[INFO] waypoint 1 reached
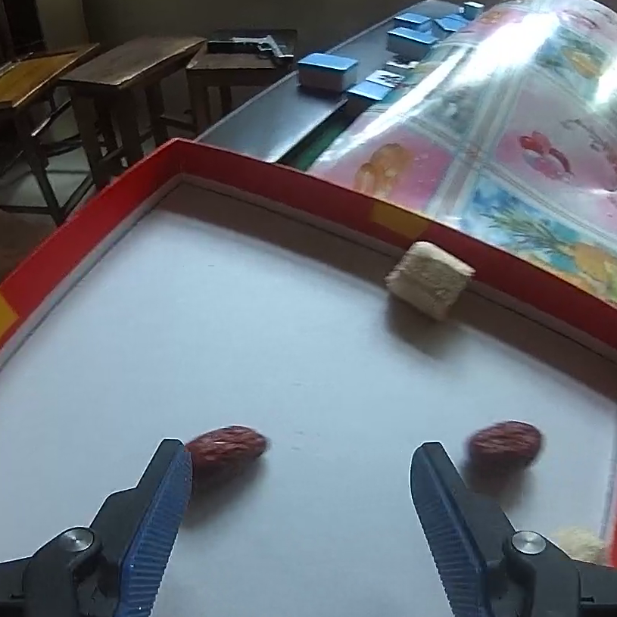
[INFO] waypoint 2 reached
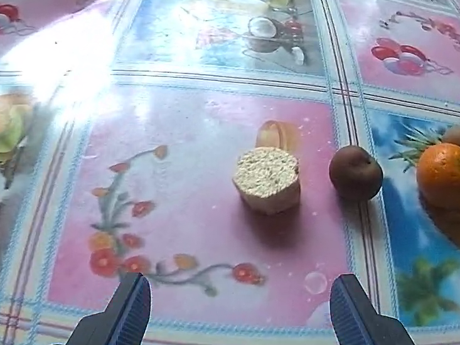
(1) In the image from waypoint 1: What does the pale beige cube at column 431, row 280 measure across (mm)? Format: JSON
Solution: {"result_mm": 28}
